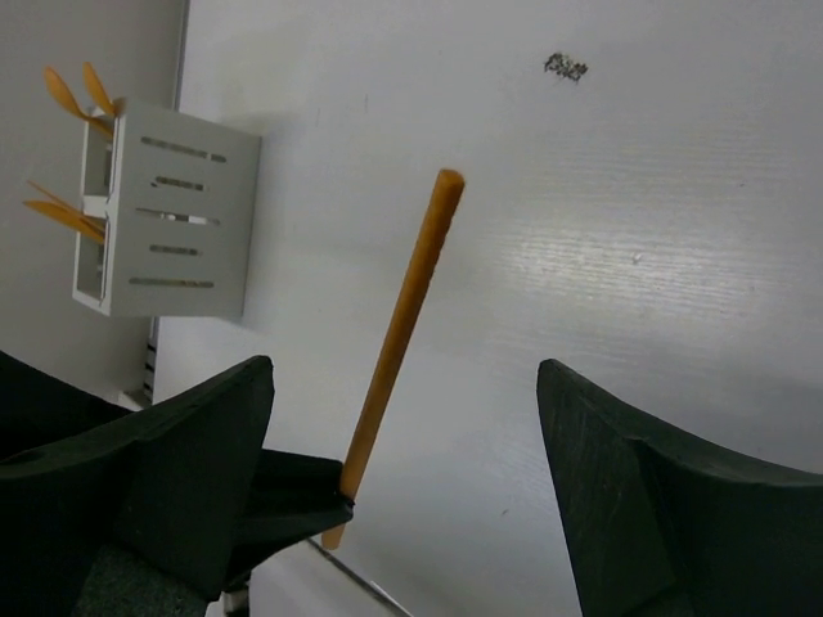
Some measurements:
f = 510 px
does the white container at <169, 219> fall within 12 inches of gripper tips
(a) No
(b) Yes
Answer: (a)
